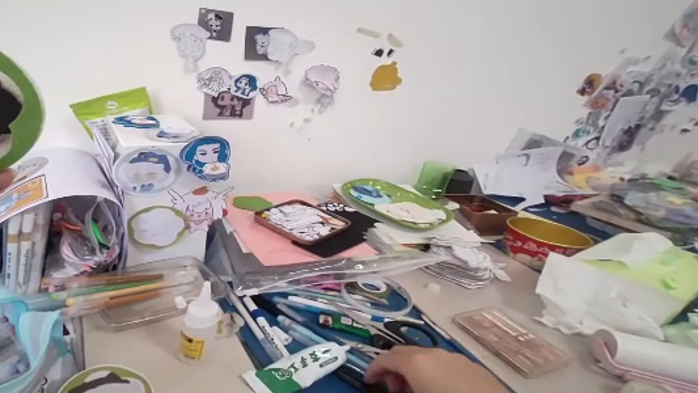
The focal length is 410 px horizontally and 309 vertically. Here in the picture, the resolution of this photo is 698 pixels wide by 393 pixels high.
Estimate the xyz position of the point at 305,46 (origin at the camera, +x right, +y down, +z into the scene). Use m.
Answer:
(-0.064, -0.299, 0.604)

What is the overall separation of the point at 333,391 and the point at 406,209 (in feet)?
1.228

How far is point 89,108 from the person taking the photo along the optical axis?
46.4 cm

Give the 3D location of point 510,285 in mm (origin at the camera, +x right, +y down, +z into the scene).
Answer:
(207, 156, 646)

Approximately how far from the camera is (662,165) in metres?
1.653

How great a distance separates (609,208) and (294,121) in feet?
1.971

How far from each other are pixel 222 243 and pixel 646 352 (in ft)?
1.471

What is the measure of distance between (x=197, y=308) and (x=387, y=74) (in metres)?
0.587

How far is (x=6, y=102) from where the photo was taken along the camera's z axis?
4.45 inches

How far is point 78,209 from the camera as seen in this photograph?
445 millimetres

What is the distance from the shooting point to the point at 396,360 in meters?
0.356

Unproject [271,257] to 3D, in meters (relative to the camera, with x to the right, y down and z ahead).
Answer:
(-0.086, 0.089, 0.460)

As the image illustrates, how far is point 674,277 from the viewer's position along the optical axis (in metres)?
0.605

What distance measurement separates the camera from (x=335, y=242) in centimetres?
52.6

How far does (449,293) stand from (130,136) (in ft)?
1.529

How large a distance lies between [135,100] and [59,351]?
15.20 inches

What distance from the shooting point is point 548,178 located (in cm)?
117.5

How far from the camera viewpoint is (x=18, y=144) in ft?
0.396
